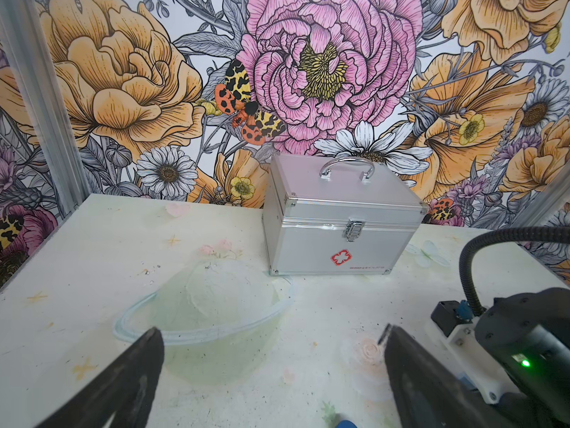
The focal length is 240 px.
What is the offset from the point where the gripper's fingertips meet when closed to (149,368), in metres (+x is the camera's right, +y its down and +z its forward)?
(-0.044, 0.003, -0.010)

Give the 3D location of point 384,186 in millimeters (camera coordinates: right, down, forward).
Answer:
(180, -49, 444)

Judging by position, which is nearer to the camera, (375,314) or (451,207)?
(375,314)

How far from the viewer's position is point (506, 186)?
26.55 inches

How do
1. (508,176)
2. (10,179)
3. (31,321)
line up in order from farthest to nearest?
(508,176)
(10,179)
(31,321)

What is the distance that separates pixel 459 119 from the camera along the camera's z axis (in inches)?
21.45

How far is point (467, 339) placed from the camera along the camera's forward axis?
0.899 feet

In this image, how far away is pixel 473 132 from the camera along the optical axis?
1.861ft

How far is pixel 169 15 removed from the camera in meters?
0.379

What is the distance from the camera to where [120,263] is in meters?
0.398

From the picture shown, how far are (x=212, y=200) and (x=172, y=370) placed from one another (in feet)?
1.172

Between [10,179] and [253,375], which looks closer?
[253,375]

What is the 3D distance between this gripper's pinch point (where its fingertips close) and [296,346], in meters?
0.292

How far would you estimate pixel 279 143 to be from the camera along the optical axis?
52.1 cm

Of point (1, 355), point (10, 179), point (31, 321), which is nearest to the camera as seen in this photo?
point (1, 355)

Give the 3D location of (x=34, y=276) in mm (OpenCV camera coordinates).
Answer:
(-379, 88, 351)

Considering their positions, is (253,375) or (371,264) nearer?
(253,375)

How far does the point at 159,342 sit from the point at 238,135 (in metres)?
0.457

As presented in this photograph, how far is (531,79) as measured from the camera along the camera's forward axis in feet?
1.686

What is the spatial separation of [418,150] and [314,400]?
52.5 cm

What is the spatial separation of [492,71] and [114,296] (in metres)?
0.793

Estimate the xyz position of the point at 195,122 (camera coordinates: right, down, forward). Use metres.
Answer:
(-0.183, -0.174, 0.477)

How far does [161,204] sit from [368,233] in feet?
1.450

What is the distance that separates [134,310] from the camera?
13.60 inches

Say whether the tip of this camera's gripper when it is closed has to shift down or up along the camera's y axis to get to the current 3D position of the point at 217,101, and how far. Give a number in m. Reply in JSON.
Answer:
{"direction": "up", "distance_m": 0.254}

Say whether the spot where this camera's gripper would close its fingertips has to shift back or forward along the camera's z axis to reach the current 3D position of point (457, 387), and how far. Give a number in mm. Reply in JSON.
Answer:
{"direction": "back", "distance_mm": 28}

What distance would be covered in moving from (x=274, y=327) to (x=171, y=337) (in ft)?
0.475
